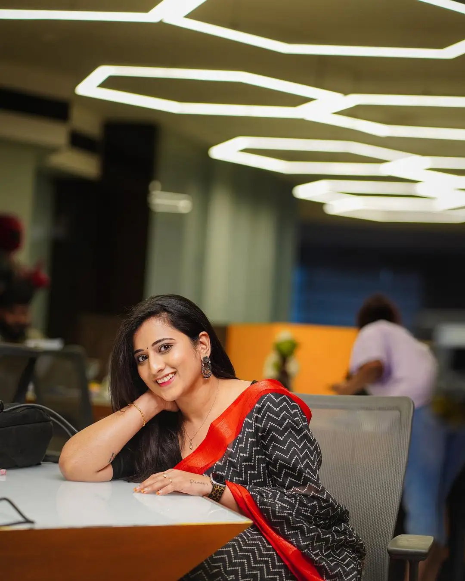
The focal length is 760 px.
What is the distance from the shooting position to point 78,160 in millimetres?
6570

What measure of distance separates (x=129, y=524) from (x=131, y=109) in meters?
5.58

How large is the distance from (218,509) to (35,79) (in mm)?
5018

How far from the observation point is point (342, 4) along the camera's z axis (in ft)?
13.2

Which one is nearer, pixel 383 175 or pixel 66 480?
pixel 66 480

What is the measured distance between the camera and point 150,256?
6.86 m

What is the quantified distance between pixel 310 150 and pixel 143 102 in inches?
60.1

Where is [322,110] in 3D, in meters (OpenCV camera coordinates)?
(0.61, -1.21, 5.11)

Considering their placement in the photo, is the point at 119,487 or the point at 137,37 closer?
the point at 119,487

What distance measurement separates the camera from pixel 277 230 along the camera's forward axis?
8688 mm

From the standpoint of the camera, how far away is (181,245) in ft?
23.7

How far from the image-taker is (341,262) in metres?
12.6

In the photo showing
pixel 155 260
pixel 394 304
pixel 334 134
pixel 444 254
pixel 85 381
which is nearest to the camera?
pixel 85 381

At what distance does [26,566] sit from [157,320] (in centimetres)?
68

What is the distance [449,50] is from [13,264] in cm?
279

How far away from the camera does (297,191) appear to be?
8281 millimetres

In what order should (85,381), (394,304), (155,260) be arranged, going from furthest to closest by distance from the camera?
(155,260)
(394,304)
(85,381)

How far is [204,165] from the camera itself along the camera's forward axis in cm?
748

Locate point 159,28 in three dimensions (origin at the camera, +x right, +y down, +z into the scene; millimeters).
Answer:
(-430, -1537, 4438)

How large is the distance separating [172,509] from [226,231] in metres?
6.63

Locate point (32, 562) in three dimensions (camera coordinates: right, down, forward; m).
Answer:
(-0.29, 0.39, 1.09)

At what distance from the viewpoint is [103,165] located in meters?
6.76

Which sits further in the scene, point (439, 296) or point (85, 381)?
point (439, 296)
